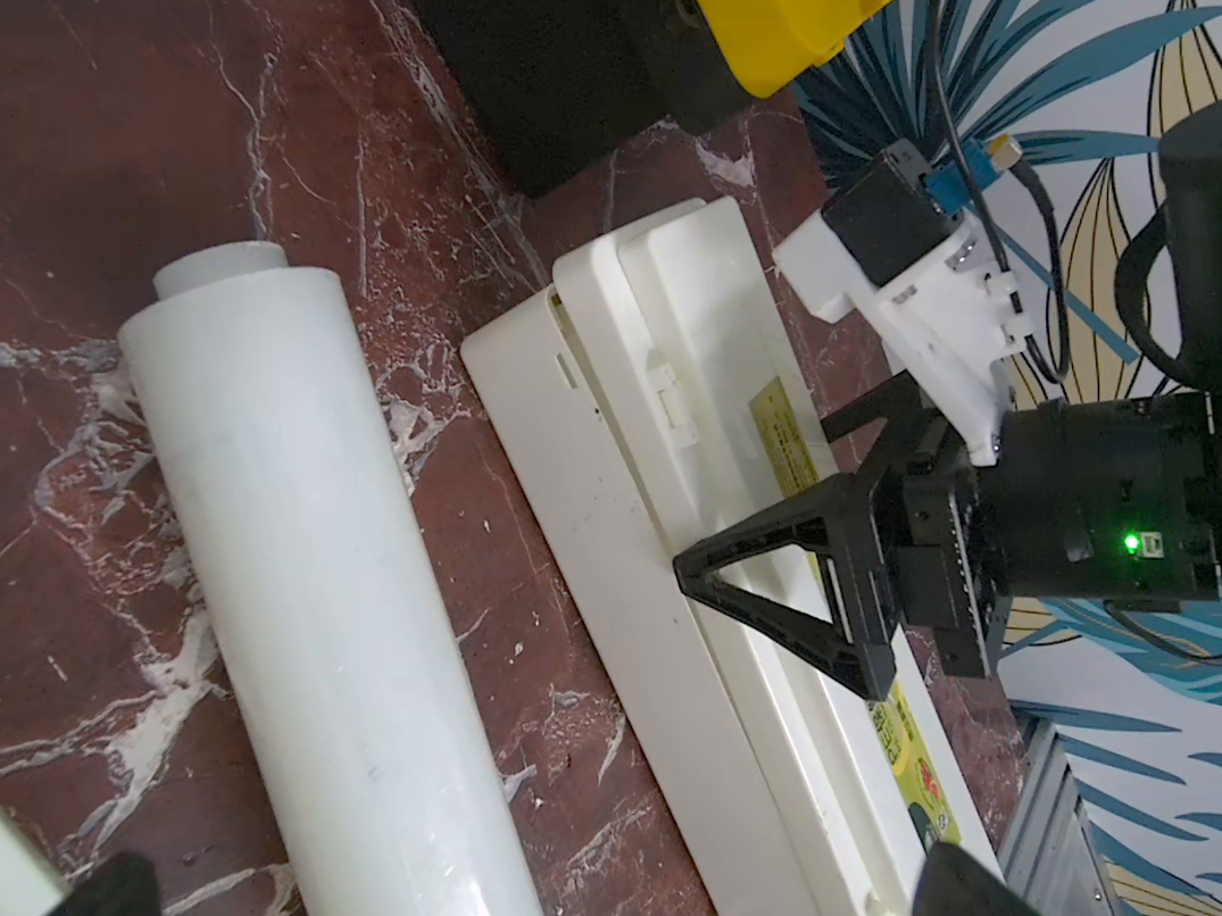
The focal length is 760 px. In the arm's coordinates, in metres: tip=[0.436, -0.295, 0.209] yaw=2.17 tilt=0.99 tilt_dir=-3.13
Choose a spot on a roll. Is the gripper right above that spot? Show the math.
Roll: at (346, 651)
Spot straight below the gripper: (137, 771)
Error right in the image ≈ 0.036 m
Error up in the image ≈ 0.031 m
Image right, in the arm's axes = (cos(yaw), sin(yaw)) = (cos(2.17), sin(2.17)) = (-0.564, 0.826)
Image up, in the arm's axes = (-sin(yaw), cos(yaw)) = (-0.826, -0.564)
Move = error right × image right + error up × image up = 0.036 × (-0.564, 0.826) + 0.031 × (-0.826, -0.564) = (-0.046, 0.012) m
Target = tip + move = (0.436, -0.295) + (-0.046, 0.012) = (0.390, -0.283) m
Distance to move = √((-0.046)² + 0.012²) = 0.048 m
Lined up (within 0.02 m)? 0.048 ≥ 0.02, so no
